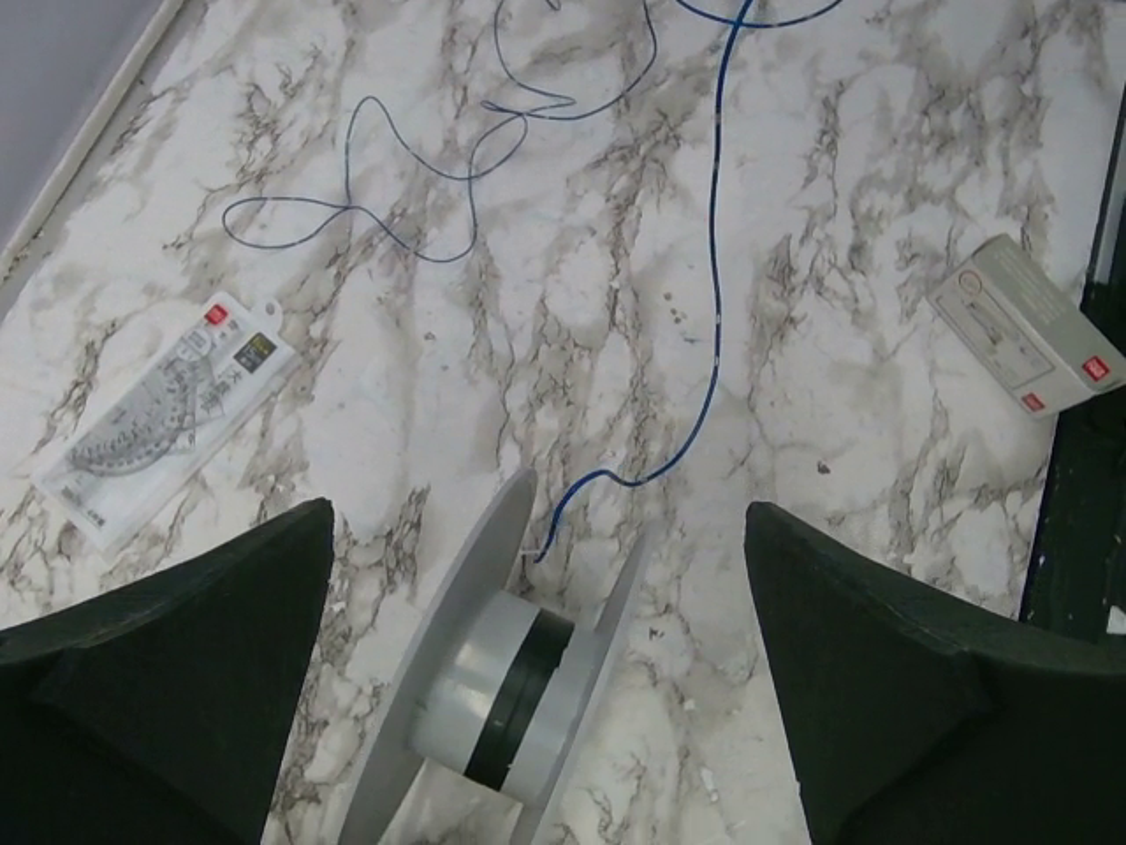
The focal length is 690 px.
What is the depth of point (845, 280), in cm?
48.5
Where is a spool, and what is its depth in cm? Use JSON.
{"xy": [498, 687], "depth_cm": 28.5}
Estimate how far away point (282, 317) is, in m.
0.48
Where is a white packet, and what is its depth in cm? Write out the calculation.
Pixel: (118, 470)
Endpoints: (70, 519), (279, 310)
Size in the image = √((279 − 70)² + (519 − 310)²) = 296 px
Physical size ≈ 18.9 cm
Distance from the camera = focal length × physical size / size in the image = 690 × 18.9 / 296 = 44.1 cm
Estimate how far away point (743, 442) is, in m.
0.46
